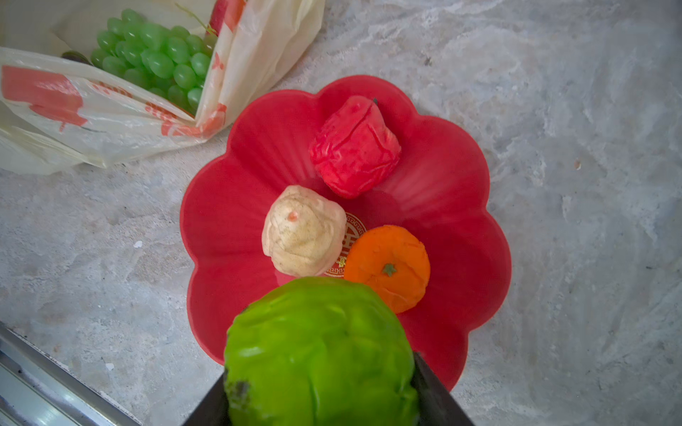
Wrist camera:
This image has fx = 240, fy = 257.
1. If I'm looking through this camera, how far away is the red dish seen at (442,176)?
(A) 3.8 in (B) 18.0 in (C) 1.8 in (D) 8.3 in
D
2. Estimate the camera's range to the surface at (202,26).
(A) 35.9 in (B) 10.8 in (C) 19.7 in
B
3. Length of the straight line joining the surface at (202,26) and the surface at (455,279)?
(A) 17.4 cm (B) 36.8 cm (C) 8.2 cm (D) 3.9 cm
B
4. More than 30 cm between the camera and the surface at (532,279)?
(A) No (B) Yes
A
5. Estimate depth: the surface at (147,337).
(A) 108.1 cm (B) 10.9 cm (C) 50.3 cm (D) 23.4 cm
D
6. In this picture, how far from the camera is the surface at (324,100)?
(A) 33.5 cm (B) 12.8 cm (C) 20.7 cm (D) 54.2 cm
C
